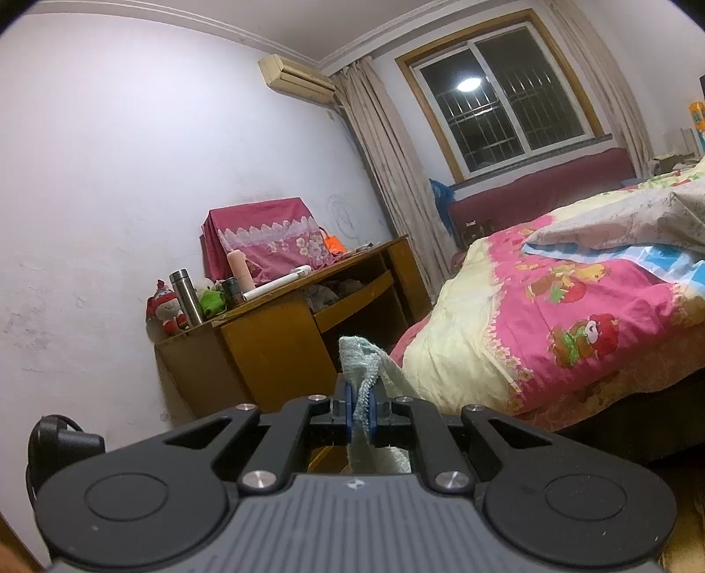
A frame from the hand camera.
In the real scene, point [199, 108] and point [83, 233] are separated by 99.4cm, point to point.
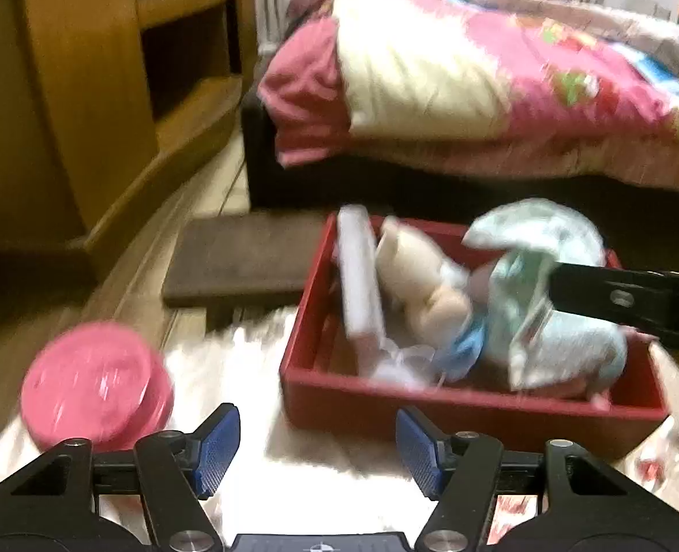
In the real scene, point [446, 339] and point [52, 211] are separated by 70.5cm, point to point.
